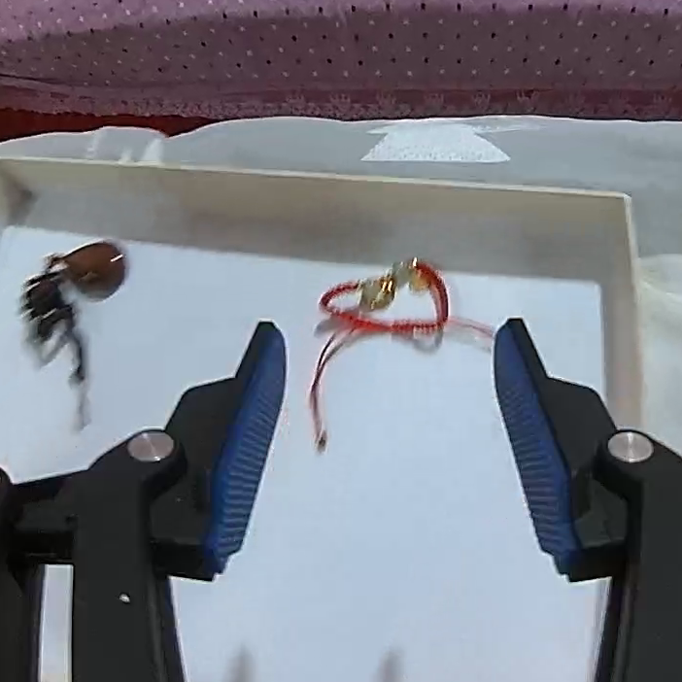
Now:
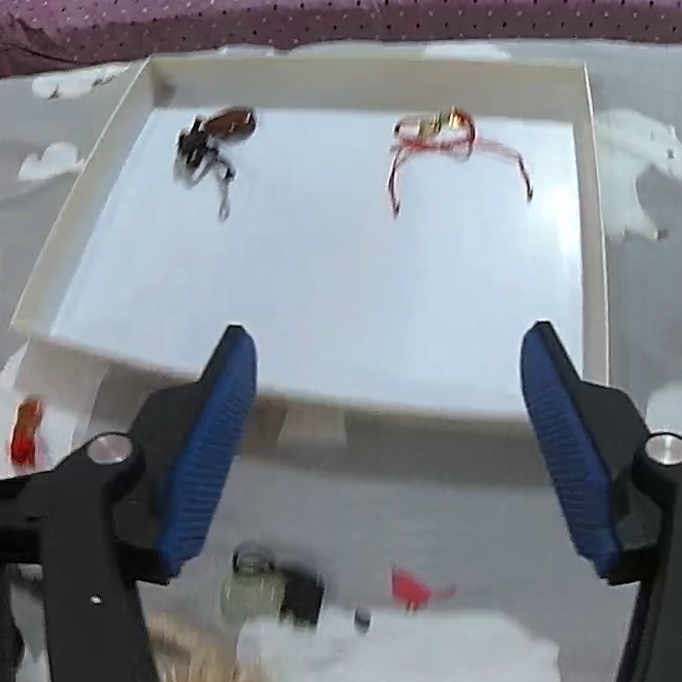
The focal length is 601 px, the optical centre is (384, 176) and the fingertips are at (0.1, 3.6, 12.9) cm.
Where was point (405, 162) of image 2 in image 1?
[339, 353]
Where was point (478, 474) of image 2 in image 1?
out of view
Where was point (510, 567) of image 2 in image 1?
out of view
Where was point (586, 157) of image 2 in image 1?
[622, 344]
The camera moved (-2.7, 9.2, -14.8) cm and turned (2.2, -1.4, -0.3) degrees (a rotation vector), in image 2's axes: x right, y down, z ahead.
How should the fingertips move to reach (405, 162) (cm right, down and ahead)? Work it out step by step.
Match in image 1: (339, 353)
Lens distortion: small
Without the rotation = (339, 353) rotated by (-2.2, 1.4, 0.3) degrees = (352, 378)
Disparity in y = 378 - 162 = 216 px
Pixels from centre = 378 - 176 = 202 px
Depth = (focal length * move down - pixels from centre * move ahead) / disparity = (601 * 9.2 - 202 * (-14.8)) / 216 = (5529.2 - (-2989.6)) / 216 = 8518.8 / 216 = 39.4 cm
Right of the camera = (x - centre x) * depth / focal length = (405 - 384) * 39.4 / 601 = 1.4 cm
Down from the camera = (y - centre y) * depth / focal length = (162 - 176) * 39.4 / 601 = -0.9 cm
From the fingertips = (right, down, depth) - fingertips = (1.4, -0.9, 39.4) - (0.1, 3.6, 12.9) = (1.3, -4.5, 26.5) cm
Between the fingers? no
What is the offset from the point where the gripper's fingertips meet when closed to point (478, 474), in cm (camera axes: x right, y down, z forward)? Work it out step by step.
Match in image 1: out of view, so can't triangulate
Depth by eye ~ 26.1 cm
Right of the camera ~ 4.5 cm
Down from the camera ~ 14.3 cm
From the fingertips = (right, down, depth) - fingertips = (4.5, 14.3, 26.1) - (0.1, 3.6, 12.9) = (4.4, 10.7, 13.2) cm
Between the fingers? no
